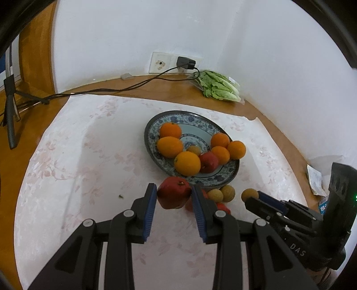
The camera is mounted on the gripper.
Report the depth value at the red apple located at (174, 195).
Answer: It's 11.8 centimeters away.
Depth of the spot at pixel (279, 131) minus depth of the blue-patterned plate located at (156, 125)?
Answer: 26.0 centimeters, approximately.
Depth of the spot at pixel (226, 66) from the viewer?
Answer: 59.6 centimeters or so.
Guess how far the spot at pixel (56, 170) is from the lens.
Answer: Depth: 14.3 centimeters.
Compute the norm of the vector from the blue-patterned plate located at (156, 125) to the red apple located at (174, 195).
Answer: Around 15.6 centimeters.
